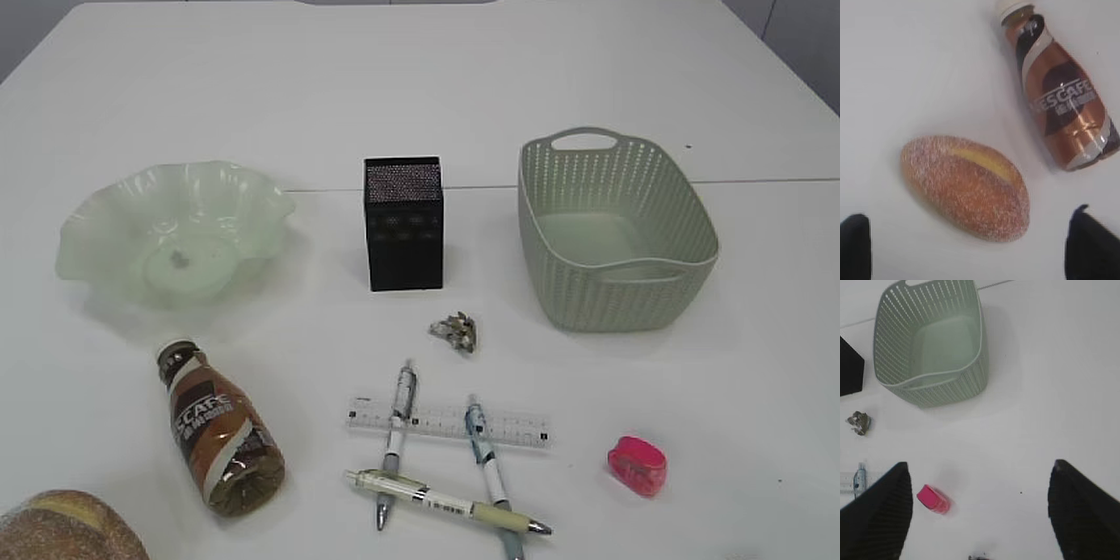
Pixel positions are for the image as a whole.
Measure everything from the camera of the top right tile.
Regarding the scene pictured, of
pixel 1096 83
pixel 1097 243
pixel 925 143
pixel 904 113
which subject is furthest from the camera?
pixel 1096 83

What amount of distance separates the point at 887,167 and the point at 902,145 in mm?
21

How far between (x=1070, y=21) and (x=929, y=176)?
23.1cm

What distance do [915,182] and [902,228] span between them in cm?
4.7

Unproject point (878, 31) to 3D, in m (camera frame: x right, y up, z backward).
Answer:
(-0.087, 0.093, -0.345)

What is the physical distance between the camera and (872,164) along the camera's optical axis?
32.0cm

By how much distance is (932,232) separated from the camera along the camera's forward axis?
1.069ft

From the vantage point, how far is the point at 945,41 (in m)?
0.364

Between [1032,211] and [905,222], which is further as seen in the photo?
[1032,211]

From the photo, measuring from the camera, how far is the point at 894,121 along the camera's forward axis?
1.094ft

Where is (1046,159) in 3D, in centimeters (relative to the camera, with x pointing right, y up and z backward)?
(6.0, -1.8, -37.3)

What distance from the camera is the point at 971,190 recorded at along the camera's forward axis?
281mm

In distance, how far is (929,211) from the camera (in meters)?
0.328

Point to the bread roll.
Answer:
(966, 186)

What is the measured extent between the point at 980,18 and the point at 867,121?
14.5 cm

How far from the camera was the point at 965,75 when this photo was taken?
363mm

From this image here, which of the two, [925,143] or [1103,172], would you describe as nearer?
[925,143]

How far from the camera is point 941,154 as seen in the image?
293 millimetres
